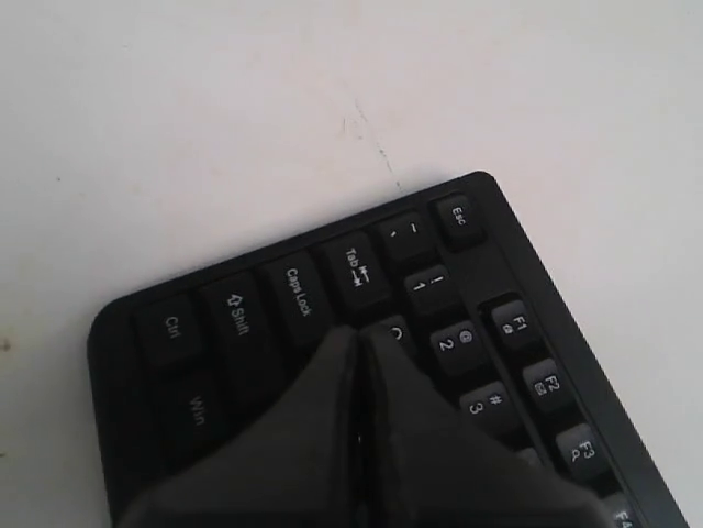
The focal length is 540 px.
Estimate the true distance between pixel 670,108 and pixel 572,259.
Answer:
Just about 8.6 cm.
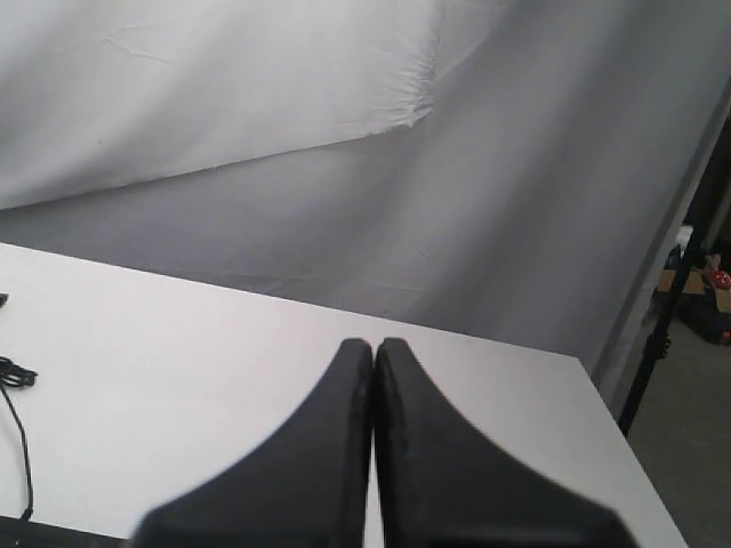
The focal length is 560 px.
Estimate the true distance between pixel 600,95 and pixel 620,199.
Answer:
Just about 18.4 cm.
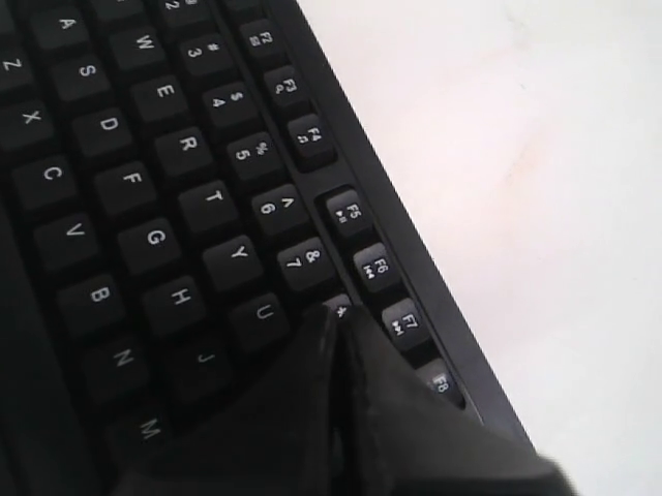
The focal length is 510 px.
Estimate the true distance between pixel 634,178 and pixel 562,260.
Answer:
Just about 5.4 cm.
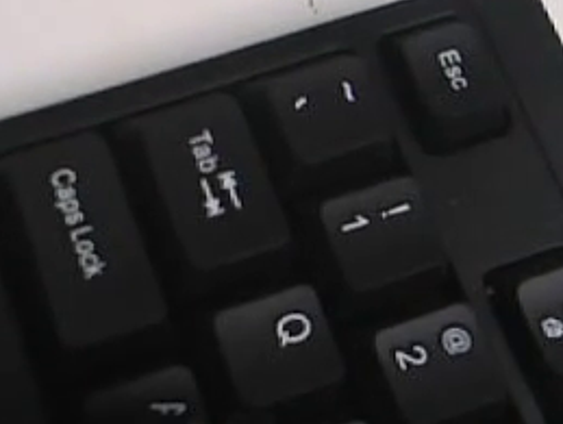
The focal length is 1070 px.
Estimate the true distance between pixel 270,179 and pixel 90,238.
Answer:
Just about 2.6 cm.
